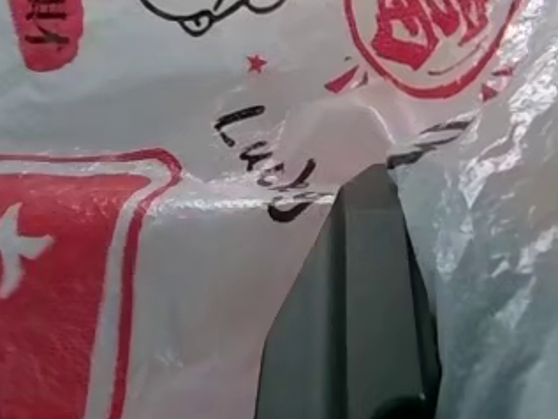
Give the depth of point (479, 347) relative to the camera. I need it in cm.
Depth: 6.2 centimetres.

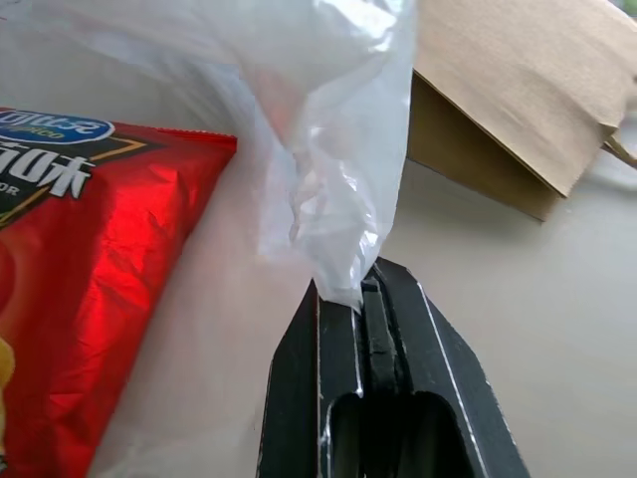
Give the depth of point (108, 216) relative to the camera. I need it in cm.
Depth: 12.7 centimetres.

